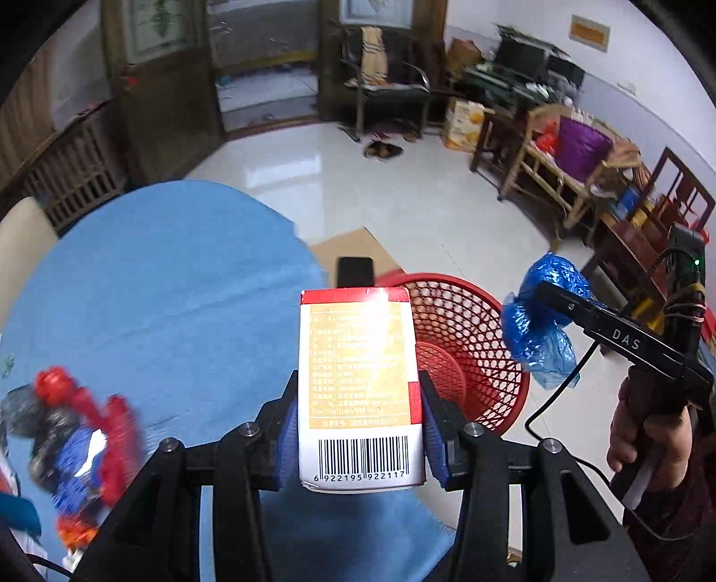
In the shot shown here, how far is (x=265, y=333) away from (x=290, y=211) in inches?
47.60

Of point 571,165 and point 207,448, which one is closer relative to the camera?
point 207,448

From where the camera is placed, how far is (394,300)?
0.362 ft

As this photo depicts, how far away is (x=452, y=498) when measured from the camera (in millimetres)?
601

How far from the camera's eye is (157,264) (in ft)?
0.988

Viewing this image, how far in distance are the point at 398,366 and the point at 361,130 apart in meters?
2.083

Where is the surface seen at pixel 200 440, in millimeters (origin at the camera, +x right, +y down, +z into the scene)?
(-135, 115, 190)

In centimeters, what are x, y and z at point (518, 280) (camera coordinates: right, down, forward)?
(74.7, -12.7, 111.3)

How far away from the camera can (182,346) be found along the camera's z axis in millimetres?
239

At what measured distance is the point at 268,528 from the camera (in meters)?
0.153

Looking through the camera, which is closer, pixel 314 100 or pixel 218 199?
pixel 218 199

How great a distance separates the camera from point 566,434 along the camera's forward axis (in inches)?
27.96

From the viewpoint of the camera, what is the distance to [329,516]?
6.43 inches

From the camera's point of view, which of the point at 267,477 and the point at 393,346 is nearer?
the point at 267,477

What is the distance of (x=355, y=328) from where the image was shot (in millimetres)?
105

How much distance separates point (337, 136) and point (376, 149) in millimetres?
463

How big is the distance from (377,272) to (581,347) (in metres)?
1.044
